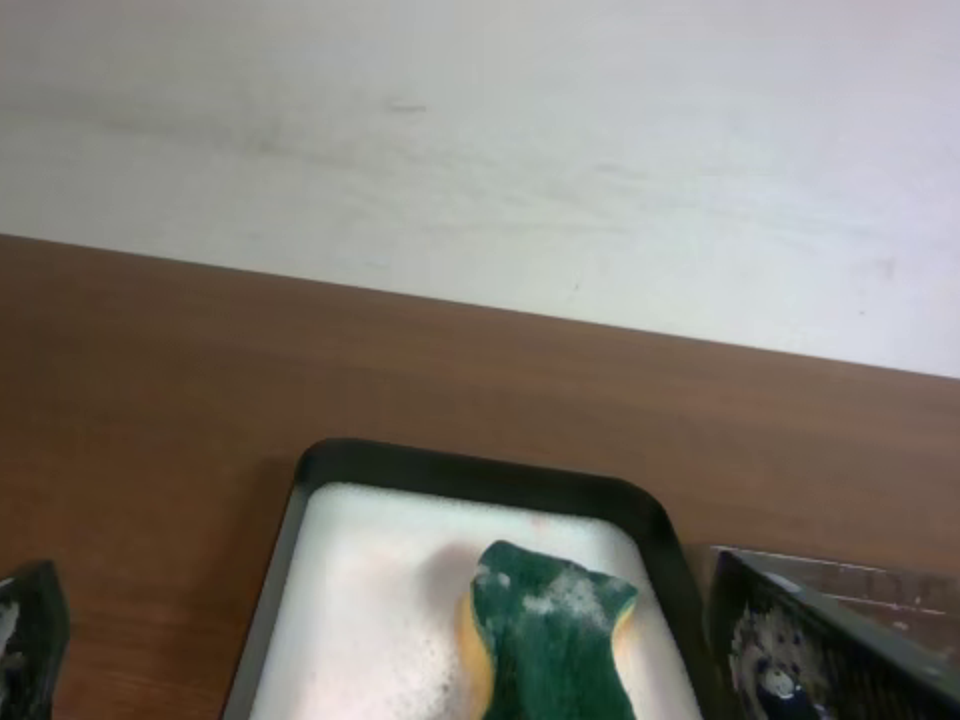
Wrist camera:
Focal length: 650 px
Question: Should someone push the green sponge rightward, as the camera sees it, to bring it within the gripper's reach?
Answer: no

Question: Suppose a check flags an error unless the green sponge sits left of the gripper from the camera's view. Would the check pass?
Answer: no

